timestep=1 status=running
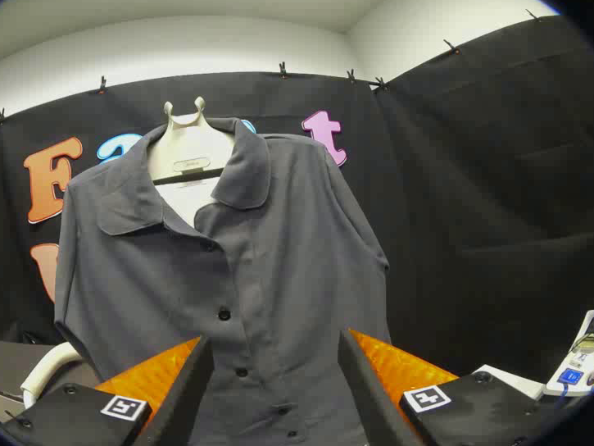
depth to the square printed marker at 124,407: 2.0 in.
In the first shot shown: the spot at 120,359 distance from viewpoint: 10.0 in.
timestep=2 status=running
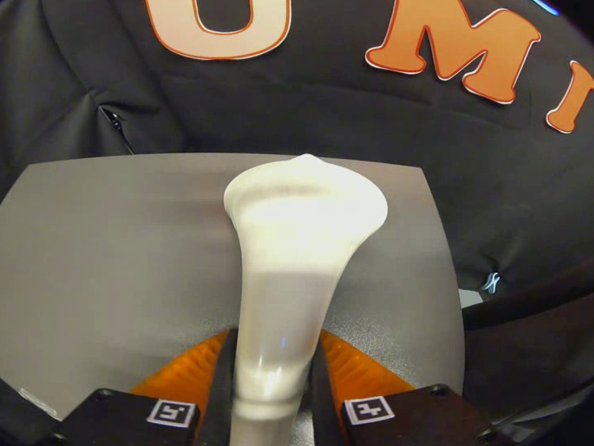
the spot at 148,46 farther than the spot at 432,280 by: 10.0 in.
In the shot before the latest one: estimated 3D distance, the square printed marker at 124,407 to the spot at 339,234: 13.7 in.
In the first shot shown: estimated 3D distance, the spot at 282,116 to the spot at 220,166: 36.3 in.
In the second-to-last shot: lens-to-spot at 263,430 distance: 11.2 in.
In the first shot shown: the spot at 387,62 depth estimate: 53.6 in.
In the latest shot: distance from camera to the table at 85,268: 7.0 in.
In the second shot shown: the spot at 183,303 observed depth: 6.9 in.
